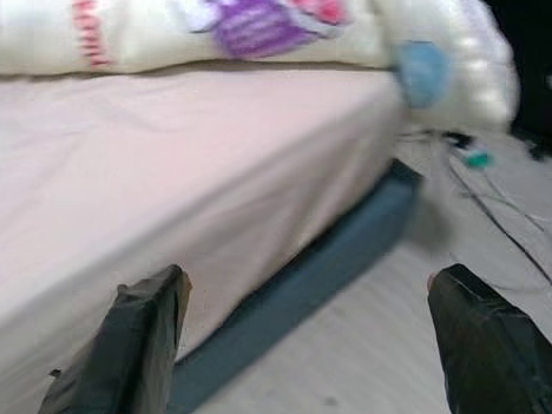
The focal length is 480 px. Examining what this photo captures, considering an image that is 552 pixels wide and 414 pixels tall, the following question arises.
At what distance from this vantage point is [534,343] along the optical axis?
74 mm

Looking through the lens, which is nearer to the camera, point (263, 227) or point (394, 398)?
point (263, 227)

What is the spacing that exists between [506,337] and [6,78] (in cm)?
66.7

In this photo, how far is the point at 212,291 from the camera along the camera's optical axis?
1.823ft

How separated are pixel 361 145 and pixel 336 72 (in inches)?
3.74

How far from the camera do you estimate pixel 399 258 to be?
94.1 cm

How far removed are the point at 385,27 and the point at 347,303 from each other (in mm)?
493

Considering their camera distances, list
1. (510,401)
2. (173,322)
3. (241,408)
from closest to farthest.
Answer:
(510,401), (173,322), (241,408)

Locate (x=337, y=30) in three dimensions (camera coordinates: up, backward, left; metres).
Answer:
(0.206, -0.571, -0.072)

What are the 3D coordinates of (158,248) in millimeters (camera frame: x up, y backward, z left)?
(-41, -473, 118)

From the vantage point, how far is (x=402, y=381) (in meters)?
0.786

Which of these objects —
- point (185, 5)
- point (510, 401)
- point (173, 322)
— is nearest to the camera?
point (510, 401)

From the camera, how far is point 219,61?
1.980 feet

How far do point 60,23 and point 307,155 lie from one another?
324 millimetres

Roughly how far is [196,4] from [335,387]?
1.997 feet

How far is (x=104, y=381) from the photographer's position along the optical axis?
6.6 cm

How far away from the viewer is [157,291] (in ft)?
0.277

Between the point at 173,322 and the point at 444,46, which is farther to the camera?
the point at 444,46

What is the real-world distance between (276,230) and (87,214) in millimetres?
218

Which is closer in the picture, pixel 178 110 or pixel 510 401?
pixel 510 401

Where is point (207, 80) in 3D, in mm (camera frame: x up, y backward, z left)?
(152, -583, 84)

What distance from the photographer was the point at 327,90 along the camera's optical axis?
0.580 meters

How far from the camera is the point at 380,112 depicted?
1.984ft
